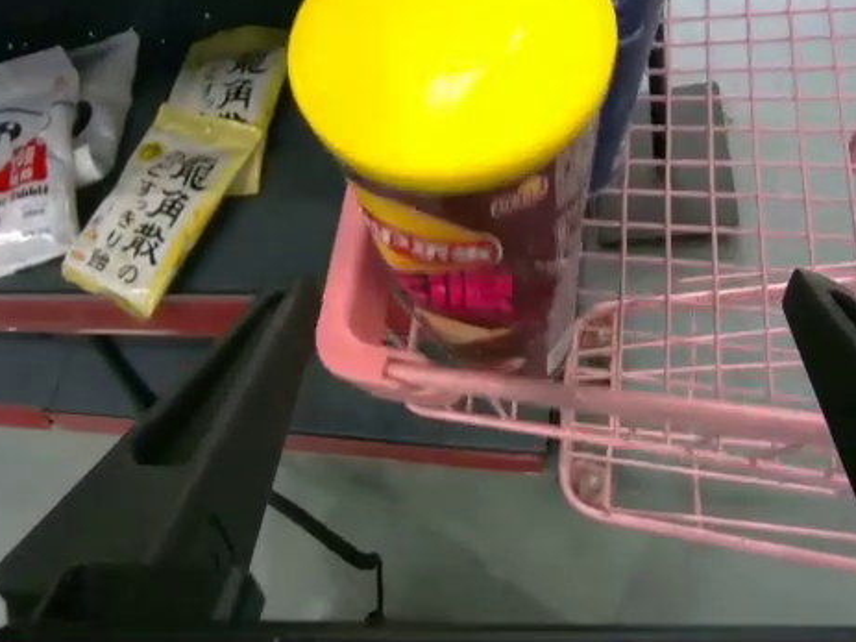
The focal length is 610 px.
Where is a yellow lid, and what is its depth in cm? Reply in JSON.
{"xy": [450, 67], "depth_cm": 11.3}
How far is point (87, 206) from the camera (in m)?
0.57
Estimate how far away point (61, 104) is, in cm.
57.2
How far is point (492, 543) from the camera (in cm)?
88.0
